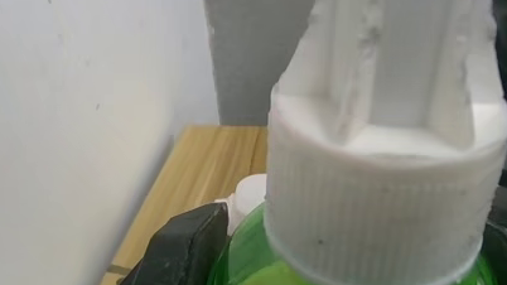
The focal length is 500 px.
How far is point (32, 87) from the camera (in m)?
0.318
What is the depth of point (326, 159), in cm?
5.5
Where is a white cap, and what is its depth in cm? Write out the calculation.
Location: (391, 121)
Edge pixels: (281, 80), (501, 90)
Span in pixels = sqrt((501 - 281)^2 + (90 - 80)^2) = 220 px
Real span ≈ 2.6 cm
Distance from the camera = focal length * real span / span in pixels = 500 * 2.6 / 220 = 5.9 cm
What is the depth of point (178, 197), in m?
0.468
